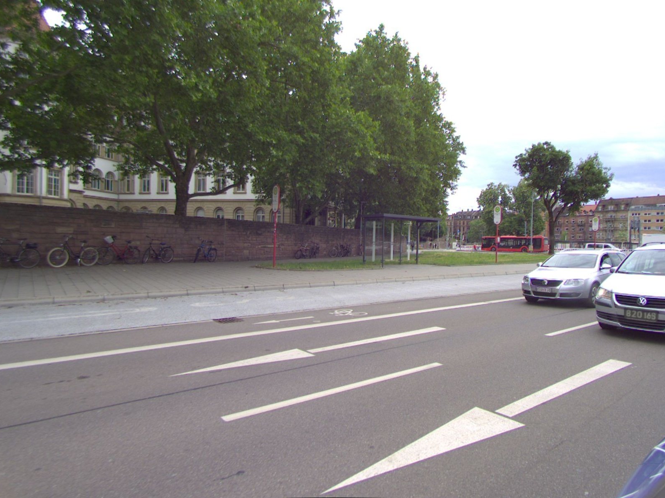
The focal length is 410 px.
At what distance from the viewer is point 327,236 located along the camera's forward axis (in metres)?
31.3

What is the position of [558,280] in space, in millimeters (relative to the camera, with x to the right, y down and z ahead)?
(5849, 791, 10632)

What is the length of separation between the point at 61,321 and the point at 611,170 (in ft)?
148

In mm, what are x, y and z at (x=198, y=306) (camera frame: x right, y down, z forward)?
(-3162, 1304, 9773)

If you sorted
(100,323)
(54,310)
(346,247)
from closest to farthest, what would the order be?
(100,323)
(54,310)
(346,247)

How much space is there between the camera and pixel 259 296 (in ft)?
37.5

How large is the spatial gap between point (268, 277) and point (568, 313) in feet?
29.8

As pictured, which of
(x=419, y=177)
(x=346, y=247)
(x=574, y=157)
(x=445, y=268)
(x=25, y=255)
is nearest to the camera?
(x=25, y=255)

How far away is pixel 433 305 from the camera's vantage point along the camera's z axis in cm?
1061

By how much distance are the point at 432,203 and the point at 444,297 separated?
36.2 metres

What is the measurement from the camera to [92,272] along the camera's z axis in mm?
14196

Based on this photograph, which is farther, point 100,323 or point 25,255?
point 25,255

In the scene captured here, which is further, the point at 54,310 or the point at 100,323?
the point at 54,310

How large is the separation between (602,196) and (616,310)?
38866 mm

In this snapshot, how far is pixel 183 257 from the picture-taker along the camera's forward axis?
20.1 meters

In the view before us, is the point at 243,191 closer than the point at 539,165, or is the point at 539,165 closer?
the point at 539,165

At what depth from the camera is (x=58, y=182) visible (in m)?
41.5

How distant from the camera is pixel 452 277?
18027mm

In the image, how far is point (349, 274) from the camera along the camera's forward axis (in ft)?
53.9

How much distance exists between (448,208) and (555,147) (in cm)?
1388

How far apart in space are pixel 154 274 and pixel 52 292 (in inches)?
170

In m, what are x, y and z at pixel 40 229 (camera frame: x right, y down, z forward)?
(-10.70, -0.70, 15.22)

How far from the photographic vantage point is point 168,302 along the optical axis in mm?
9997
